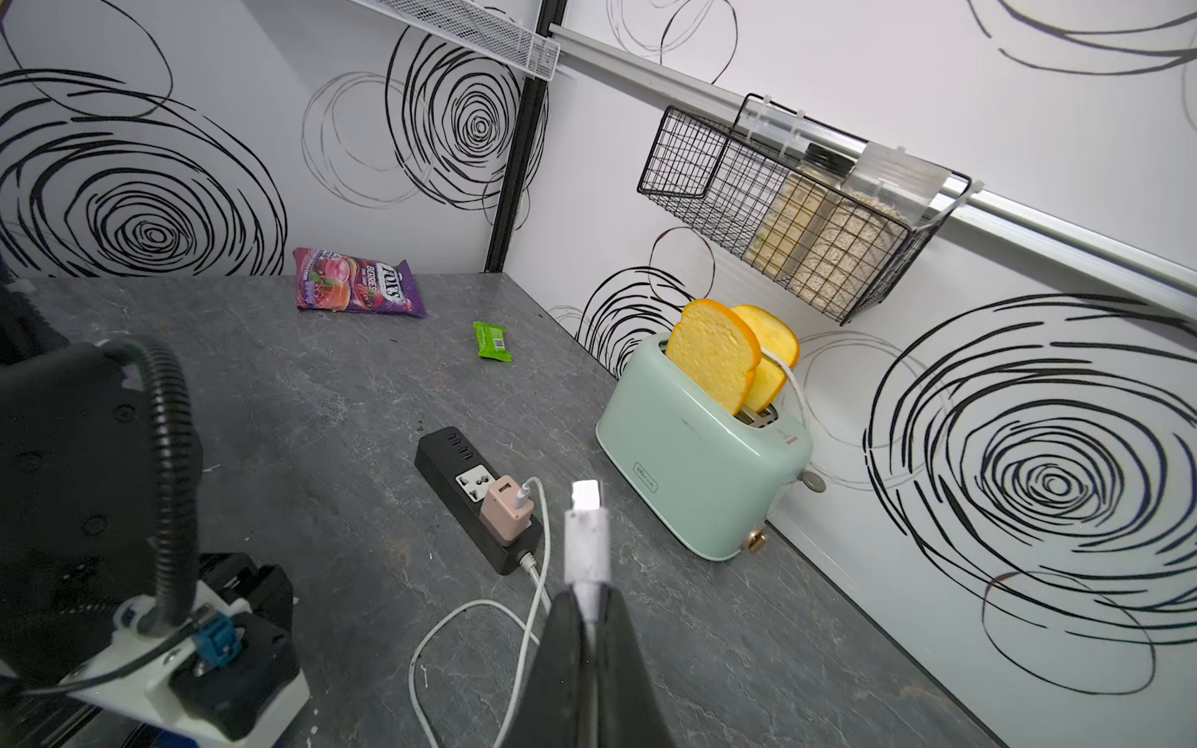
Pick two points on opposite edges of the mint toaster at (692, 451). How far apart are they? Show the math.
Physical size ≈ 21.4 cm
Edges: (611, 398), (772, 503)
Apparent size = √((772 − 611)² + (503 − 398)²) = 192 px
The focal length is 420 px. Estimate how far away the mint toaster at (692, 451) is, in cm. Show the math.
Distance = focal length × physical size ÷ apparent size = 420 × 21.4 ÷ 192 = 46.8 cm
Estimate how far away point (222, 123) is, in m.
0.55
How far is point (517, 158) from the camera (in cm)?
83.8
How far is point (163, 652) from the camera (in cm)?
17.7
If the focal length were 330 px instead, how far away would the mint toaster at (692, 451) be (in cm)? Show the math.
Distance = focal length × physical size ÷ apparent size = 330 × 21.4 ÷ 192 = 36.8 cm
